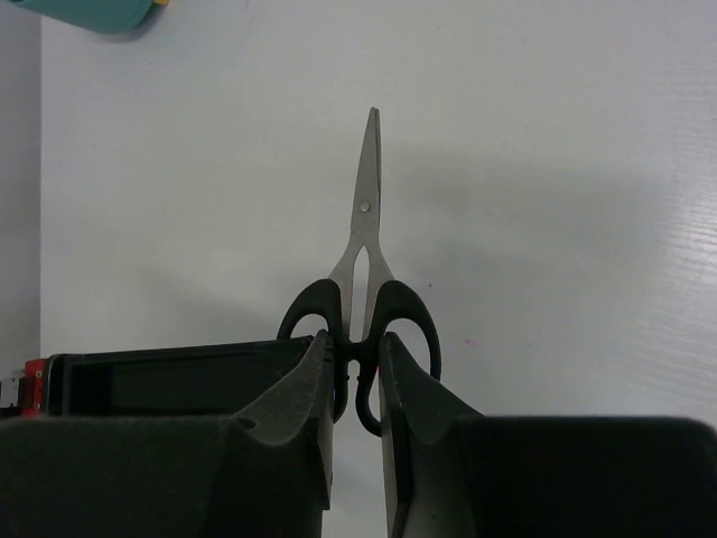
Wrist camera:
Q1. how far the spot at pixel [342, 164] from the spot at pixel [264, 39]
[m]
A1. 0.125

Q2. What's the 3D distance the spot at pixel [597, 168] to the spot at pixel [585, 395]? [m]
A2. 0.124

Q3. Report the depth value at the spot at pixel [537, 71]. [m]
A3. 0.242

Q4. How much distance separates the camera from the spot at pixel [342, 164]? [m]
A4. 0.315

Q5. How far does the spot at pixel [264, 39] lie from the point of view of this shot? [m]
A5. 0.342

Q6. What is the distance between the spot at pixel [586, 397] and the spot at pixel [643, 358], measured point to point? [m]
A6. 0.037

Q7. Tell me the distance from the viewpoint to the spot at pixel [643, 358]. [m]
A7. 0.228

